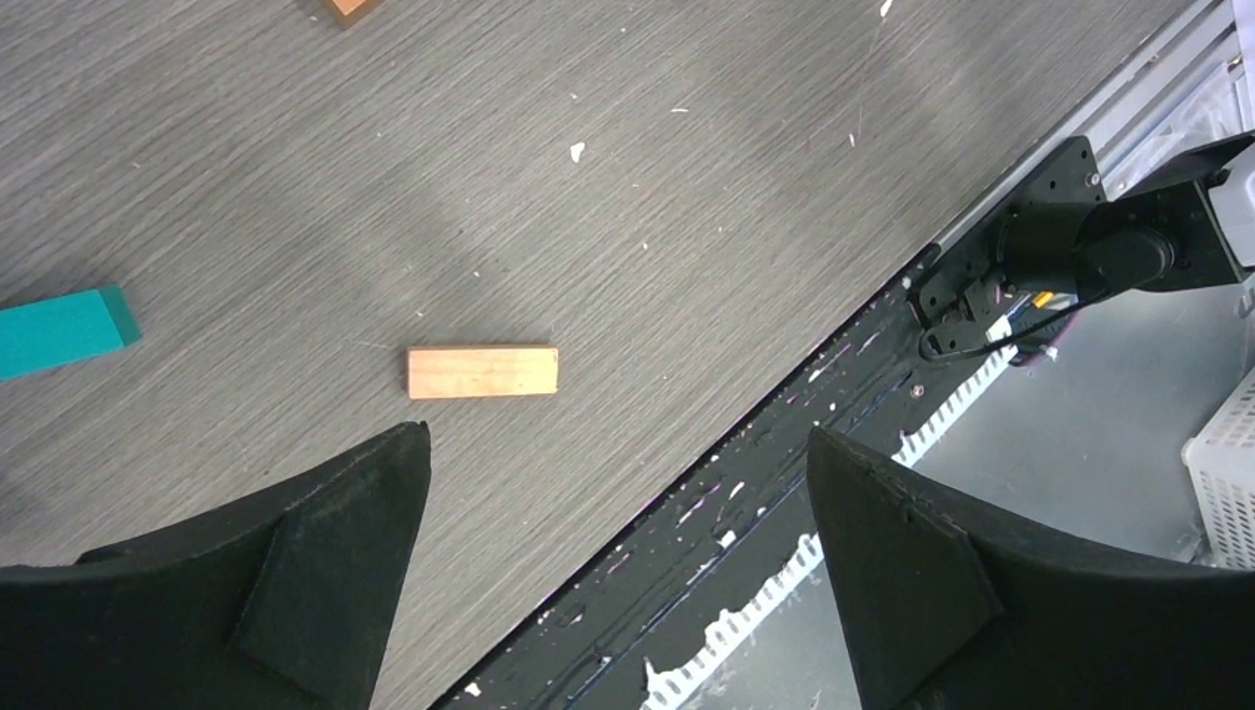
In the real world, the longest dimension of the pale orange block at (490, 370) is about 0.07 m.
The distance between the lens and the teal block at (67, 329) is 0.24 m.
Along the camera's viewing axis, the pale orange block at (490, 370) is 0.32 m out.
